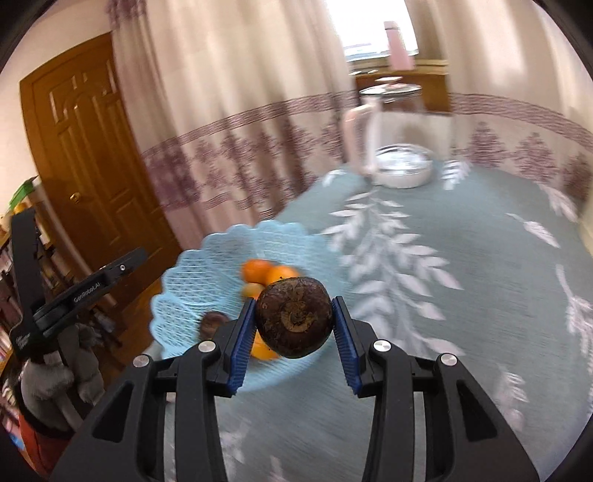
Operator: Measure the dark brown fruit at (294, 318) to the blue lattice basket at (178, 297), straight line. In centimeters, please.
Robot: 20.6
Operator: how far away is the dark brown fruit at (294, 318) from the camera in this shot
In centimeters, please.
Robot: 10.4
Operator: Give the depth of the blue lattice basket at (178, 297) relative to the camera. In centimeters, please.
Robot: 24.9
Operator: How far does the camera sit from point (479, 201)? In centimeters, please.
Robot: 29.4
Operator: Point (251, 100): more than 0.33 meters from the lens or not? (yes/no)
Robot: yes
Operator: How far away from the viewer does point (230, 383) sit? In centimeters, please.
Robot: 6.3
